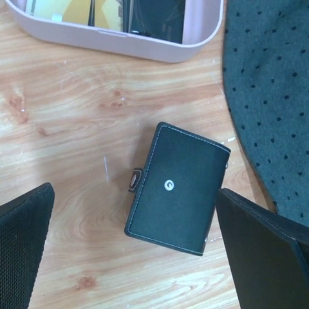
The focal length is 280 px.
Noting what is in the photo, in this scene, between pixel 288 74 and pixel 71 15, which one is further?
pixel 288 74

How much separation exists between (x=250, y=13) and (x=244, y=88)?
0.259 feet

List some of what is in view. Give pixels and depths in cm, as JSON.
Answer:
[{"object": "card holder", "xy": [178, 180], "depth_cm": 24.8}]

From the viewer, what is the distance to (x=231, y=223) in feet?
0.42

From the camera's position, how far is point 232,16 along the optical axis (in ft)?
0.98

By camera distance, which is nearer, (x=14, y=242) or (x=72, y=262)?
(x=14, y=242)

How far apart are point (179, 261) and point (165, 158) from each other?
104 millimetres

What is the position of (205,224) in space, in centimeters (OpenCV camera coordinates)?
(4.5, 6.4, 25.3)

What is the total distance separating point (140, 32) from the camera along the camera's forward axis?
0.854 feet

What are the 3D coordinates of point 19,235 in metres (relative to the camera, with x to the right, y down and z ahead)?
(-0.053, 0.032, 0.105)

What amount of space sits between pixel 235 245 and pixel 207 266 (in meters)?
0.17

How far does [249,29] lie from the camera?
0.963 ft

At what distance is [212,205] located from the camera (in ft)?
0.84

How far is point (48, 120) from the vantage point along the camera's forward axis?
24.8cm

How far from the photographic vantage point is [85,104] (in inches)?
10.15

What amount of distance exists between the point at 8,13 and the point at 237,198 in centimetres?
25.6

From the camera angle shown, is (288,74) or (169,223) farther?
(288,74)

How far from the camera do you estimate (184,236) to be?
0.25 metres
